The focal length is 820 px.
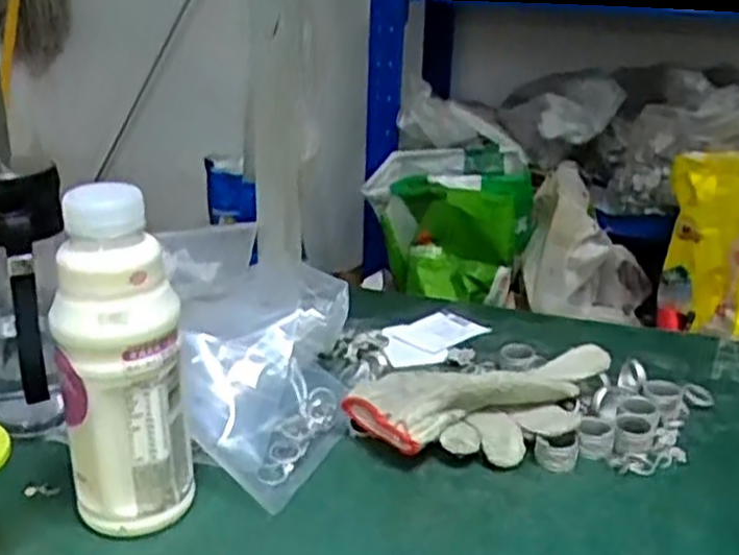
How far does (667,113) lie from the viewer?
1.49 meters

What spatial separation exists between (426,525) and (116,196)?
251 millimetres

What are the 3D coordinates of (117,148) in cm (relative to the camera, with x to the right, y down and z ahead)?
(-76.5, -39.0, 250.7)

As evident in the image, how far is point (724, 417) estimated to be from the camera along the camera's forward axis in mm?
597

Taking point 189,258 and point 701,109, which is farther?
point 701,109

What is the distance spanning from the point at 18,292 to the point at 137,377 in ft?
0.45

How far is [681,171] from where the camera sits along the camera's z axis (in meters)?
1.49

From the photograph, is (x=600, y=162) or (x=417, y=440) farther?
(x=600, y=162)

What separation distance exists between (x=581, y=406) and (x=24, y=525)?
1.246ft

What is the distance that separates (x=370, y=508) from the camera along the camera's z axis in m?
0.50

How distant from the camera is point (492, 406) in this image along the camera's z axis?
57.3cm

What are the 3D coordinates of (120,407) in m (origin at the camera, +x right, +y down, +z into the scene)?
(-0.132, 0.069, 0.437)

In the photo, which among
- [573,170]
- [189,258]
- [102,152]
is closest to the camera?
[189,258]

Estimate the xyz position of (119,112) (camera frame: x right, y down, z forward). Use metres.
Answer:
(-0.737, -0.487, 2.436)

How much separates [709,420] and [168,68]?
175.3cm

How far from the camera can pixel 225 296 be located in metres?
0.64

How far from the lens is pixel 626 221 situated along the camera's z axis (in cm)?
175.4

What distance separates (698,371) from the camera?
670 mm

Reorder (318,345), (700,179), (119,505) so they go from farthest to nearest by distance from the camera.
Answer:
(700,179)
(318,345)
(119,505)

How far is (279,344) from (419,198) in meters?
1.10

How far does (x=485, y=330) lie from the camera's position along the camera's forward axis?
74.0 centimetres

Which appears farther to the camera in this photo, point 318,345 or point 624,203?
point 624,203

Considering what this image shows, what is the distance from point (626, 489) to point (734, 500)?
0.206 ft
